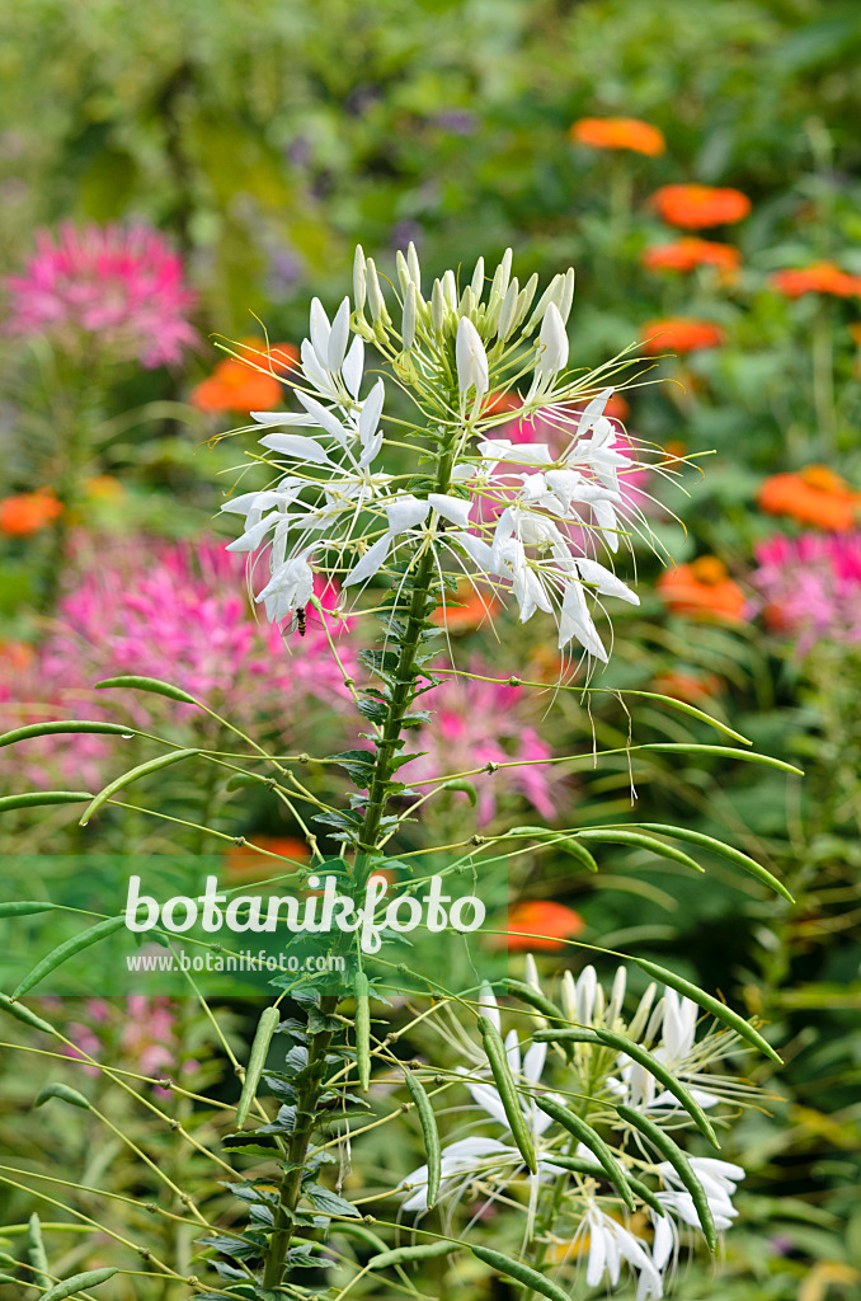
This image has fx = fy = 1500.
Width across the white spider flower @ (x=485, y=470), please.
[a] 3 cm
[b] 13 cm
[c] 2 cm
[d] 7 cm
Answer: [b] 13 cm
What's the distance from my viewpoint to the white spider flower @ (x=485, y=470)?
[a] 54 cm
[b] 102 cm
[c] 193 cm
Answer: [a] 54 cm
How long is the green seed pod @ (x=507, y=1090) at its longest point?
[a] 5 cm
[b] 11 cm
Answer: [a] 5 cm
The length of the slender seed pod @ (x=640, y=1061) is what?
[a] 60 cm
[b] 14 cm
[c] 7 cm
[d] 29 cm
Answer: [c] 7 cm
